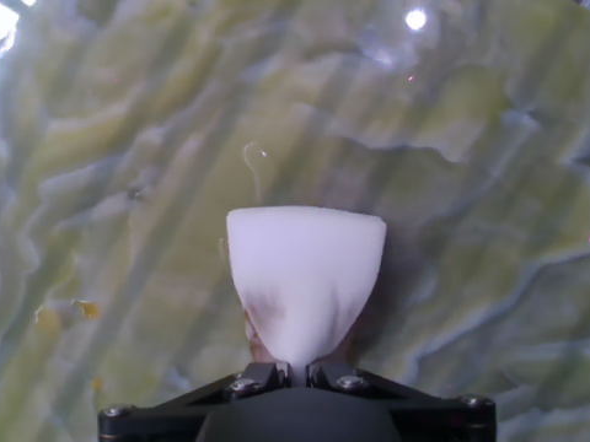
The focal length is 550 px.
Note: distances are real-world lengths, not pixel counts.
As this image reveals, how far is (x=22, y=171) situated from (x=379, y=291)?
185mm

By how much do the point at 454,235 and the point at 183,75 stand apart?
0.502 feet

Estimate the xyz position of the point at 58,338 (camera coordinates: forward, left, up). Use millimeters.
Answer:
(279, 117, -58)

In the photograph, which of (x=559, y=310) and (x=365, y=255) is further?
(x=559, y=310)

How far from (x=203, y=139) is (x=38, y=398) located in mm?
152

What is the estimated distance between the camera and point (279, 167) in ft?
0.89

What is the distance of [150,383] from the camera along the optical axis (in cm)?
27.7

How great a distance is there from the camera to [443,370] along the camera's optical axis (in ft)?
0.88

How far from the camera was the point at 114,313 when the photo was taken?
27.7 cm

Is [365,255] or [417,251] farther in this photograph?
[417,251]

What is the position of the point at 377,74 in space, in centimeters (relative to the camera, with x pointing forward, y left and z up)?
(26.7, -4.0, 7.1)

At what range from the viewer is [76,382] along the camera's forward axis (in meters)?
0.28

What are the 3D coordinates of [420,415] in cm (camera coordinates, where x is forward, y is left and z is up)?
(11.7, -2.6, -4.1)

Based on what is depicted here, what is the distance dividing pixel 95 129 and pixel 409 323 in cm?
18.1

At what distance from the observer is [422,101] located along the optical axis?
26.6 centimetres

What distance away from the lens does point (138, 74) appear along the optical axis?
275mm

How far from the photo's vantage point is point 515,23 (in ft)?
0.86

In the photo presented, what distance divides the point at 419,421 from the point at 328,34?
0.20 meters

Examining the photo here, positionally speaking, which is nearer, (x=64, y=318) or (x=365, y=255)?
(x=365, y=255)

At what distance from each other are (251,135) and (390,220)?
0.261 feet

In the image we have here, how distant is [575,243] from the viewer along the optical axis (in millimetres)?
263
